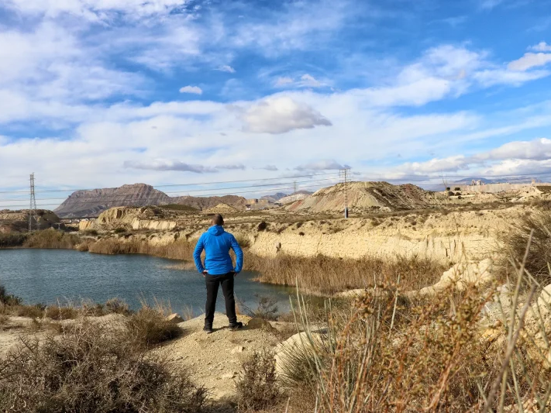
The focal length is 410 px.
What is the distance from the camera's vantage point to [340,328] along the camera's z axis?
15.1ft

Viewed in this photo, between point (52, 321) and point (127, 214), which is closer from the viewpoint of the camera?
point (52, 321)

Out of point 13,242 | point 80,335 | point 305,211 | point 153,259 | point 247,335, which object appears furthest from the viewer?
point 305,211

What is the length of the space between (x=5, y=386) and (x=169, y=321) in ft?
16.6

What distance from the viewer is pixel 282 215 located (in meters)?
55.0

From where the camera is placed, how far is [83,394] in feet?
12.1

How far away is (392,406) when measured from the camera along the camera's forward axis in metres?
2.35

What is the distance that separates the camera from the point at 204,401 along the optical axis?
14.8 feet

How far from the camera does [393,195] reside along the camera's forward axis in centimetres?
6620

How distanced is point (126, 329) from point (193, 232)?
3143cm

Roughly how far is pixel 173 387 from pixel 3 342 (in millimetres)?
5506

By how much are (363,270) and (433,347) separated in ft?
63.1

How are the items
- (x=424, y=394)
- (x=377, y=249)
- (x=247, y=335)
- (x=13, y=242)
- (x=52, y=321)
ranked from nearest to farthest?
(x=424, y=394) < (x=247, y=335) < (x=52, y=321) < (x=377, y=249) < (x=13, y=242)

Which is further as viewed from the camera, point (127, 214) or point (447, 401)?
point (127, 214)

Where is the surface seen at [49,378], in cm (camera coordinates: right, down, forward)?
(-208, 159, 381)

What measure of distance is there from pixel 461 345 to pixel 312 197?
73759 mm

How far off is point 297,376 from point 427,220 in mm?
20431

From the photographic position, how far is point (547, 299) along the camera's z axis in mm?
4479

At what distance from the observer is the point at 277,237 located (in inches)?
1194

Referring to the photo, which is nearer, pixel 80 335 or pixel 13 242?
pixel 80 335

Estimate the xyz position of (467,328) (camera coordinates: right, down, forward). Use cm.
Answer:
(86, 55, 184)

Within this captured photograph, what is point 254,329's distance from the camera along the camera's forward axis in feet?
25.4

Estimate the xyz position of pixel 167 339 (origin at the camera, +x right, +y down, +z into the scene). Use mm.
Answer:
(-2029, 2496, 7728)
